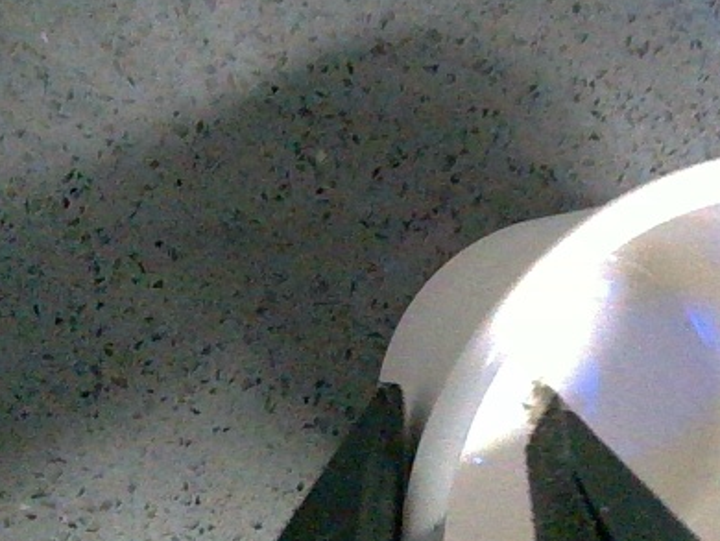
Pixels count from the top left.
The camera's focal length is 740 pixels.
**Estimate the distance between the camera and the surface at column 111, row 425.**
approx. 0.162 m

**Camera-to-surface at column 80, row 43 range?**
approx. 0.159 m

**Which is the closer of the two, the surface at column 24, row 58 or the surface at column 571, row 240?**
the surface at column 571, row 240

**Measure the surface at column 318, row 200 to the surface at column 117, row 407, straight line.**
approx. 0.063 m

